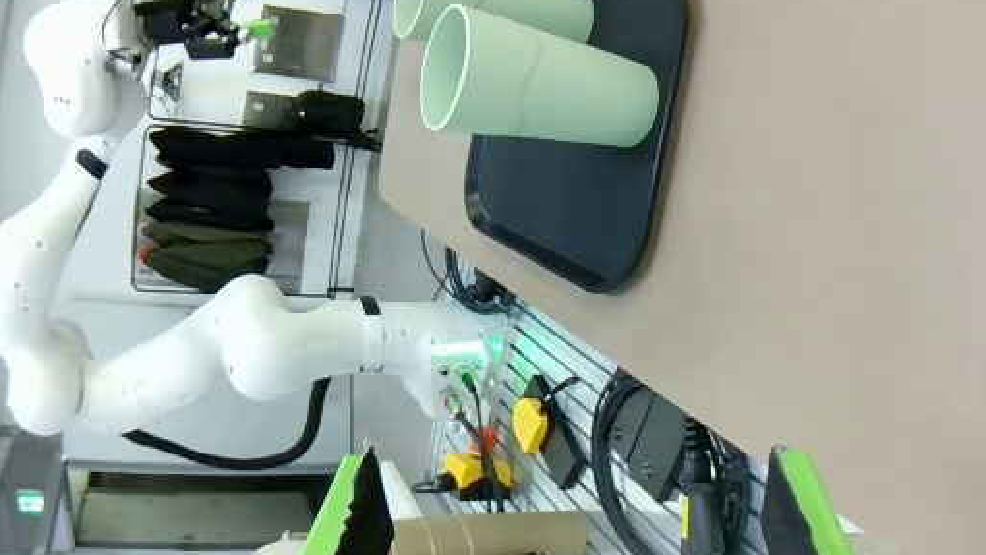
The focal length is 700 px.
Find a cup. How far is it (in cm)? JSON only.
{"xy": [501, 76], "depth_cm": 43.1}
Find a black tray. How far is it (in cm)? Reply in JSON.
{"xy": [569, 204], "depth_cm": 61.0}
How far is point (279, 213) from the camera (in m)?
4.130
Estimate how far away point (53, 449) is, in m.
3.765
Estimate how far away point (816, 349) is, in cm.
37.4
